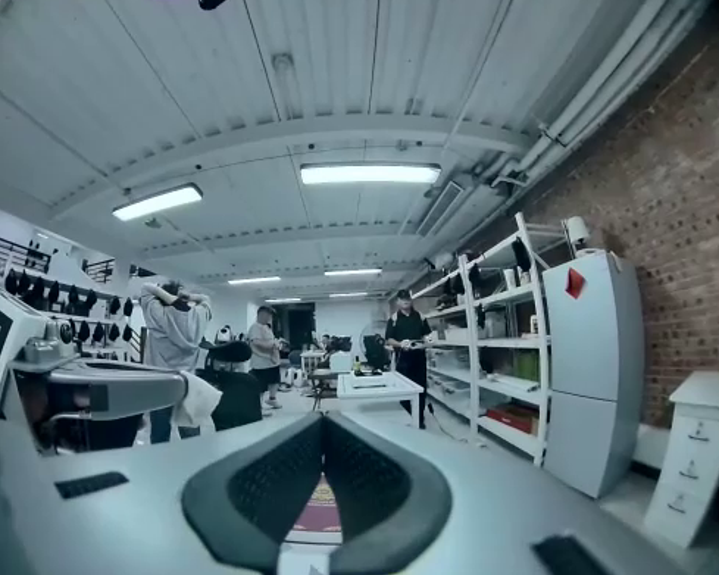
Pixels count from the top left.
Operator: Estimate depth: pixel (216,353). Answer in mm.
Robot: 981 millimeters
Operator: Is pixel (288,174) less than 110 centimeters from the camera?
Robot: no
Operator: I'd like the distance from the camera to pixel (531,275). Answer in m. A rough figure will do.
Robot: 1.49 meters
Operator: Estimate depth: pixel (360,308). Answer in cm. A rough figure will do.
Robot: 507 centimeters
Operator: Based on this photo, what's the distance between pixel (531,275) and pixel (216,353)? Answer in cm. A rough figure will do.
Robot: 214 centimeters
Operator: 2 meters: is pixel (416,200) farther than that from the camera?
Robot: yes
